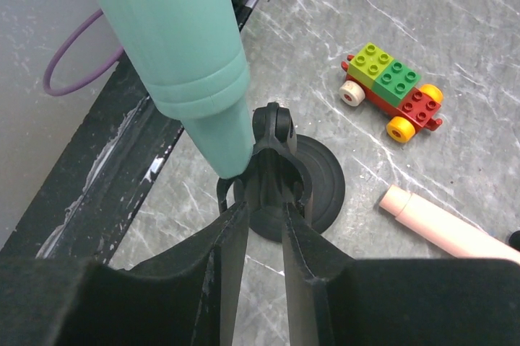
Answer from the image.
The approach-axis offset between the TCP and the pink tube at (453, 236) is 5.4 centimeters.
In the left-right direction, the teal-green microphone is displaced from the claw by 1.8 centimeters to the left.
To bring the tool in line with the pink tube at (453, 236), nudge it right.
